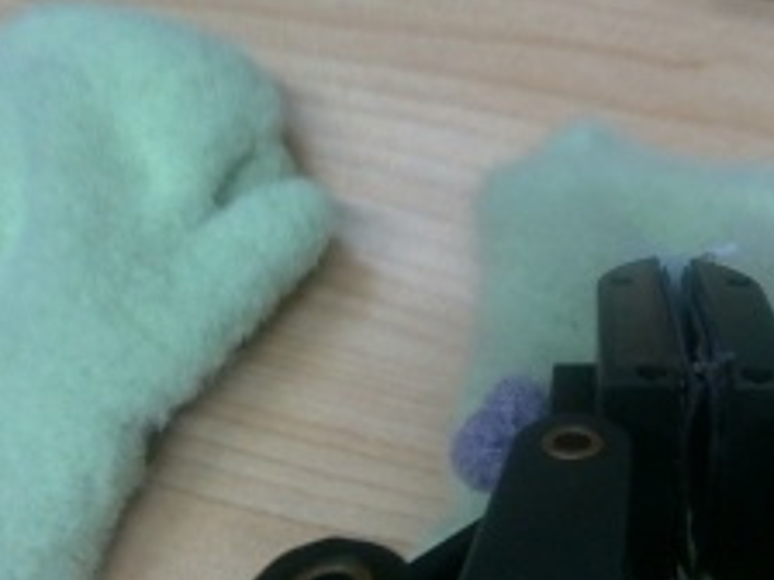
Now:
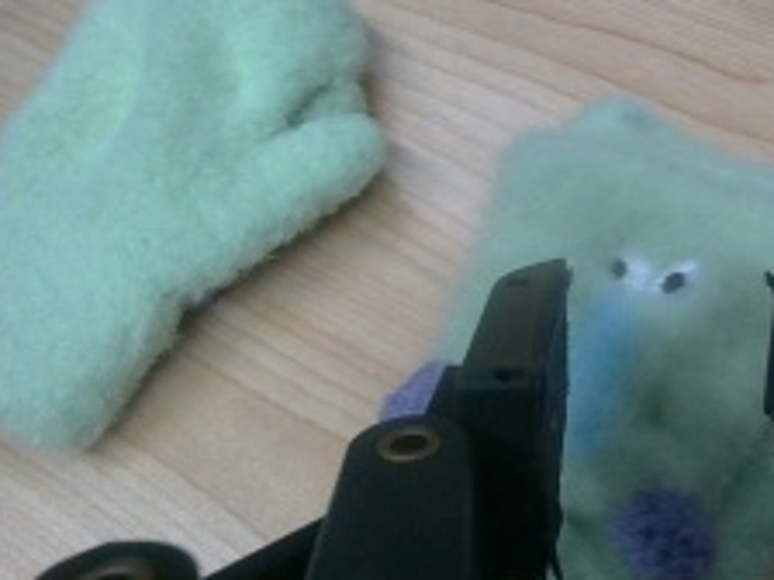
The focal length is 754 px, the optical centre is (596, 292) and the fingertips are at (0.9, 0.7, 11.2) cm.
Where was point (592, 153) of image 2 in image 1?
[573, 177]
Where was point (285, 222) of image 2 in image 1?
[243, 314]
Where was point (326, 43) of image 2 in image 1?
[239, 106]
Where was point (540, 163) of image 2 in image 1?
[523, 196]
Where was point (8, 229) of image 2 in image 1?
out of view
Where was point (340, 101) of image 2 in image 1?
[268, 168]
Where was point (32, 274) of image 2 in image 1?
out of view
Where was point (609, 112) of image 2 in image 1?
[579, 134]
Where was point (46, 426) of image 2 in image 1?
out of view
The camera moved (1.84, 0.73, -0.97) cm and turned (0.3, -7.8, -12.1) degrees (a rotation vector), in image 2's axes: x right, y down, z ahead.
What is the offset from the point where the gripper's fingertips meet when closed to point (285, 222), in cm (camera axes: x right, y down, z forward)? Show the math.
Match in image 1: (243, 314)
Lens distortion: small
With the camera's turn undone = (243, 314) rotated by (-0.3, 7.8, 12.1) degrees = (363, 256)
Disparity in x = 363 - 285 = 78 px
Pixels from centre = 363 - 596 = -233 px
Depth = (focal length * move right - pixels from centre * move ahead) / disparity = (754 * 1.84 - (-233) * (-0.97)) / 78 = (1387.36 - 226.01) / 78 = 1161.35 / 78 = 14.9 cm
Right of the camera = (x - centre x) * depth / focal length = (285 - 596) * 14.9 / 754 = -6.1 cm
Down from the camera = (y - centre y) * depth / focal length = (222 - 292) * 14.9 / 754 = -1.4 cm
Offset = (right, down, depth) - fingertips = (-6.1, -1.4, 14.9) - (0.9, 0.7, 11.2) = (-7.0, -2.1, 3.7) cm
Is that point where the fingertips would close? no
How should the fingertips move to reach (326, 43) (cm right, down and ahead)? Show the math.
Match in image 1: (239, 106)
Lens distortion: small
With the camera's turn undone = (239, 106) rotated by (-0.3, 7.8, 12.1) degrees = (401, 62)
Disparity in x = 401 - 326 = 75 px
Pixels from centre = 401 - 596 = -195 px
Depth = (focal length * move right - pixels from centre * move ahead) / disparity = (754 * 1.84 - (-195) * (-0.97)) / 75 = (1387.36 - 189.15) / 75 = 1198.21 / 75 = 16.0 cm
Right of the camera = (x - centre x) * depth / focal length = (326 - 596) * 16.0 / 754 = -5.7 cm
Down from the camera = (y - centre y) * depth / focal length = (43 - 292) * 16.0 / 754 = -5.3 cm
Offset = (right, down, depth) - fingertips = (-5.7, -5.3, 16.0) - (0.9, 0.7, 11.2) = (-6.6, -6.0, 4.8) cm
Is that point where the fingertips would close? no
